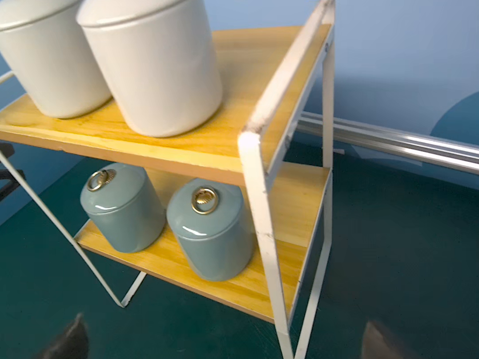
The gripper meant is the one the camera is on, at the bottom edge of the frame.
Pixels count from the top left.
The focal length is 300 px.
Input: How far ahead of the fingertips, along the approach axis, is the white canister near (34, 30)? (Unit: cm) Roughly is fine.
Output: About 16 centimeters
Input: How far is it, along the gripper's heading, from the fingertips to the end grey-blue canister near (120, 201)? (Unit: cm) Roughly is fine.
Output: About 21 centimeters
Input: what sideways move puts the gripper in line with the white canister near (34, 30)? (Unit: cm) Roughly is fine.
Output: Left 13 centimeters
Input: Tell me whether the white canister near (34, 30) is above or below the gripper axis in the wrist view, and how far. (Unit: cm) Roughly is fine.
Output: Up 8 centimeters
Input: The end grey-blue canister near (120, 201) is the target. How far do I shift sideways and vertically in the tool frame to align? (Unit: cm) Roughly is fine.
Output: Left 11 centimeters, down 8 centimeters
